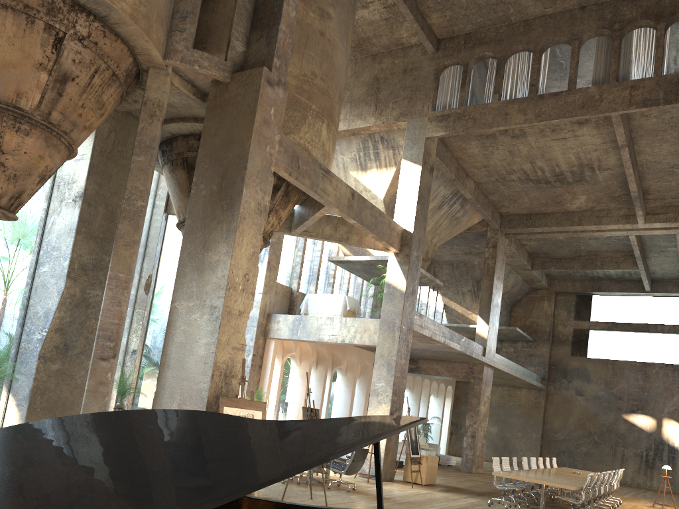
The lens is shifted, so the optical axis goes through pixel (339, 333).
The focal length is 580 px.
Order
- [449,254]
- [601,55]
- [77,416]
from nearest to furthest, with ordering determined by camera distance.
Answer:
1. [77,416]
2. [601,55]
3. [449,254]

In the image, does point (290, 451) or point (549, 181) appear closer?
point (290, 451)

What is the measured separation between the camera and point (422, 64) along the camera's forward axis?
15.5 metres

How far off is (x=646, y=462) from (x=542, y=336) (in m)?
7.24

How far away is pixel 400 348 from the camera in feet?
47.5

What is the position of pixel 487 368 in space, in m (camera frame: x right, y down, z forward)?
(5.29, 1.25, 20.91)

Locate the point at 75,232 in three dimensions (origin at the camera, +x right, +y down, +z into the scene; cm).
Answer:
(-457, -175, 1011)

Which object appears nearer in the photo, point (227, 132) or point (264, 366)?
point (227, 132)

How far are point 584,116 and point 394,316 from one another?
246 inches

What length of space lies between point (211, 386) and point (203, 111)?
17.2ft

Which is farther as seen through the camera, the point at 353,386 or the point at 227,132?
the point at 353,386

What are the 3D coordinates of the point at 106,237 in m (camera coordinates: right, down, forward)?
(-4.24, -1.74, 10.61)

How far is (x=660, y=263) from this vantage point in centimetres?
2417

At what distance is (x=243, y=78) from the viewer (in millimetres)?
8924

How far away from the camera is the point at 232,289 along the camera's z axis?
841 cm

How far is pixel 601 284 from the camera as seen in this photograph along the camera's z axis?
2782 cm

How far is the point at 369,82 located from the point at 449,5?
3019mm

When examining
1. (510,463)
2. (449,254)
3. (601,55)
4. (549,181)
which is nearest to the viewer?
(601,55)

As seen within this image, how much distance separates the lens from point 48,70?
7.78 meters

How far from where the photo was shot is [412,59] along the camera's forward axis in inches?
620

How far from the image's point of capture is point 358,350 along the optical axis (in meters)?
21.2

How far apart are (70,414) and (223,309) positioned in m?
4.36

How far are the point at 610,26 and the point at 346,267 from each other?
31.7 ft
